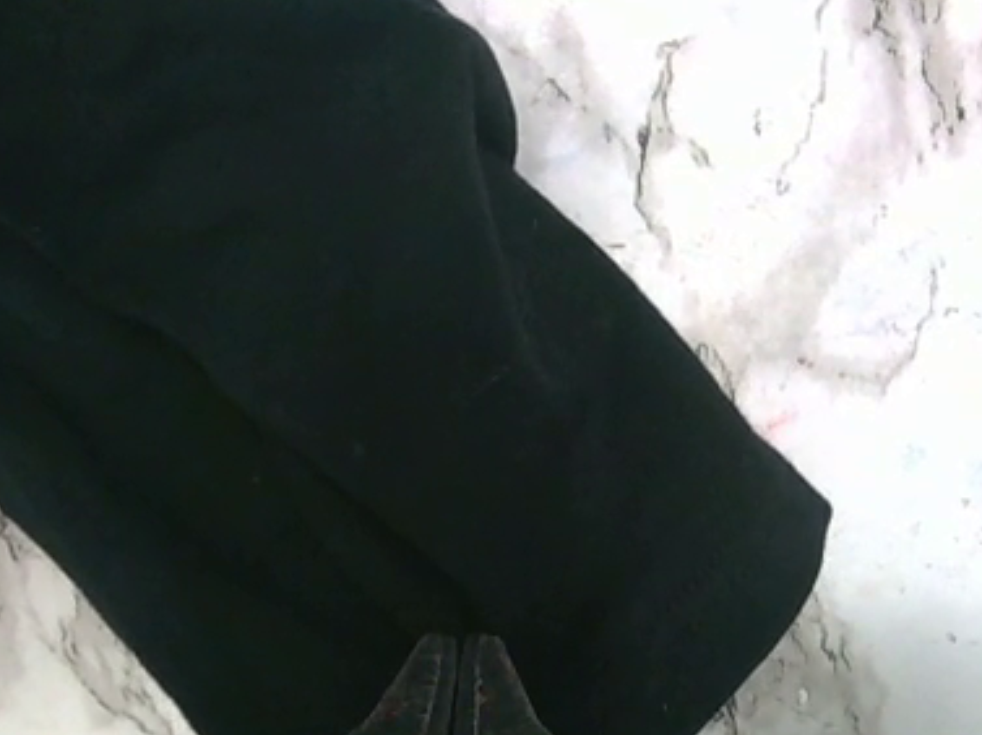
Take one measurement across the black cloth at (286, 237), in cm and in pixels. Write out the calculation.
Real span ≈ 10.7 cm
Edge pixels: (3, 507), (486, 47)
Apparent span = sqrt((486 - 3)^2 + (507 - 47)^2) = 667 px
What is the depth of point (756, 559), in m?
0.175
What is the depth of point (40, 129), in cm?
14.1
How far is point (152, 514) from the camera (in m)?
0.163
